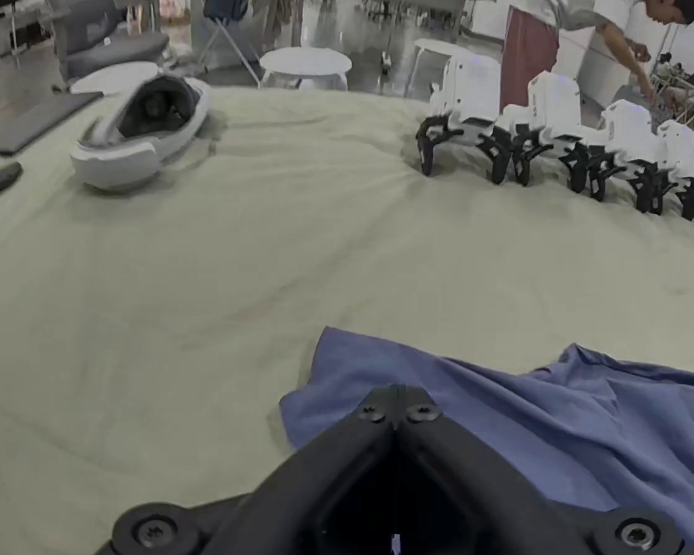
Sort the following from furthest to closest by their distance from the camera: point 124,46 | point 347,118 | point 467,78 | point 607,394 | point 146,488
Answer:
point 124,46
point 347,118
point 467,78
point 607,394
point 146,488

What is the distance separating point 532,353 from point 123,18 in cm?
603.7

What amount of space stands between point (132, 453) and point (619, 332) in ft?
1.586

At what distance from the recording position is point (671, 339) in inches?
12.10

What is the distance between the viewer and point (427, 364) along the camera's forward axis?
25.1 centimetres

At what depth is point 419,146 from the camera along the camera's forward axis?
519 millimetres

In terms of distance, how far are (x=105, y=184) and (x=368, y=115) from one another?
48.7 centimetres

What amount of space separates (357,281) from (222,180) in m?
0.249

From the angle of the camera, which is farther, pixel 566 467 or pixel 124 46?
pixel 124 46

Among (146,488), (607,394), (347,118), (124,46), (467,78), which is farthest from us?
(124,46)

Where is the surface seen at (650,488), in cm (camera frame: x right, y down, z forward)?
(24.6, 19.5, 18.9)

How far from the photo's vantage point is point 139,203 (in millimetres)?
408

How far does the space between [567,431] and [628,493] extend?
0.296 ft

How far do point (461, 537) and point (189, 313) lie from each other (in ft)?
0.971

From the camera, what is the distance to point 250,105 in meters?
0.636

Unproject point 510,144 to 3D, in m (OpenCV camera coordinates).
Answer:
(0.268, -0.218, 0.508)

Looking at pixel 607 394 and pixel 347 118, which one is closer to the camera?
pixel 607 394

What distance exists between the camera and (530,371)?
0.286 meters

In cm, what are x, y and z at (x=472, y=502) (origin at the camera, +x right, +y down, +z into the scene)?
(2.4, 4.8, 6.1)

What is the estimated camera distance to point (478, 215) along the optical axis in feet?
1.461

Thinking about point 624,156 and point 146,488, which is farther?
point 624,156

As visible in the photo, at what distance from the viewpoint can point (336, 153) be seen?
525 mm

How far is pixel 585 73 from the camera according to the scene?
8.741 feet
